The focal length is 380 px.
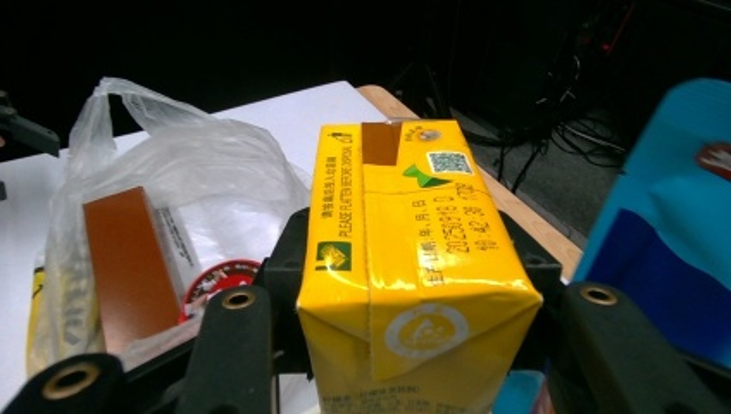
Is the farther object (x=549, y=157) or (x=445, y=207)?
(x=549, y=157)

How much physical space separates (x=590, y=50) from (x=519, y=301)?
1.949 metres

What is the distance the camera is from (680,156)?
0.117 meters

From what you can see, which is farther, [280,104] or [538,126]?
[538,126]

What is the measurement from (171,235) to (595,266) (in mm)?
360

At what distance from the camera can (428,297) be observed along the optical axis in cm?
6.3

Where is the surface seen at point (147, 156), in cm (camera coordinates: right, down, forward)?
(-20.3, -4.8, 34.8)

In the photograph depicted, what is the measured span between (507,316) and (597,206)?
159.5 centimetres

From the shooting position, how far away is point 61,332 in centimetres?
25.0

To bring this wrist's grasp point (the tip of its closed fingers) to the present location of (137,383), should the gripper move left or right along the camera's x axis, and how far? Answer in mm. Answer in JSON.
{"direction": "left", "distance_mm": 46}

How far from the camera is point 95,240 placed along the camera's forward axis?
0.297 metres

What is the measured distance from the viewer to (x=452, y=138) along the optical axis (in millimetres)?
98

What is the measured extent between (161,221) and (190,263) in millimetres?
64

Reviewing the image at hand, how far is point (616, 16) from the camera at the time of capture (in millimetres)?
1562

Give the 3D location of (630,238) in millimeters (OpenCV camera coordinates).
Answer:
(101, 12, 141)

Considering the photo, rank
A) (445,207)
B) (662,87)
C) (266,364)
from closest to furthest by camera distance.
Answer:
1. (266,364)
2. (445,207)
3. (662,87)

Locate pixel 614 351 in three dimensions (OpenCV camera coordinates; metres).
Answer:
(0.037, 0.021, 0.055)

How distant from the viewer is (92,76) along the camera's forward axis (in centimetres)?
110.9

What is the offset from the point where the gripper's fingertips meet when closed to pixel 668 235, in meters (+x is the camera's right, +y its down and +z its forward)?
(0.096, 0.003, 0.016)

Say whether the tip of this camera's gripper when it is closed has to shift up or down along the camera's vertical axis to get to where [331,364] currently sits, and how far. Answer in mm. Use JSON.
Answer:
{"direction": "down", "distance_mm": 24}

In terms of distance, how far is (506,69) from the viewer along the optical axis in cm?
148.6

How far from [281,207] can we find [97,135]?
17.6 centimetres

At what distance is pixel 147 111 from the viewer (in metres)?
0.338

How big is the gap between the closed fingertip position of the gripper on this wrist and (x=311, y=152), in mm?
379

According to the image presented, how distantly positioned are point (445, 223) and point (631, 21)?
2.014m

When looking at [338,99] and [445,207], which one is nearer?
[445,207]

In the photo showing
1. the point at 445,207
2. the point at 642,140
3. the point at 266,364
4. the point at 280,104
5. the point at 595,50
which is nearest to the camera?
the point at 266,364
